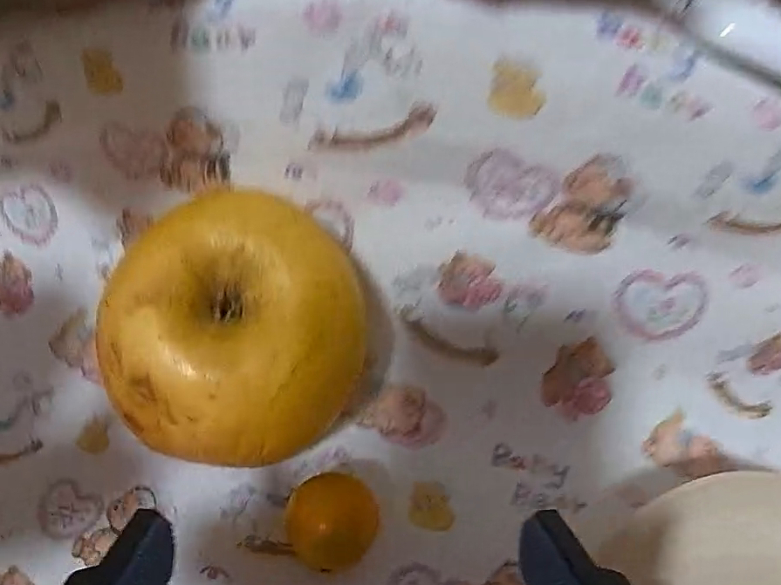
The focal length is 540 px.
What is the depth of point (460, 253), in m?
0.179
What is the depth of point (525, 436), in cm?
19.7
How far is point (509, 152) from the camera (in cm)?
14.6
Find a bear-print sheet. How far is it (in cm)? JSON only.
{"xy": [635, 273], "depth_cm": 16.4}
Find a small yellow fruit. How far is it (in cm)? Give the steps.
Position in the image: (330, 517)
Endpoints: (332, 472), (332, 571)
Size in the image = 571 - 472 = 99 px
Real size ≈ 3.0 cm
Depth = focal length × real size / size in the image = 540 × 3.0 / 99 = 16.4 cm
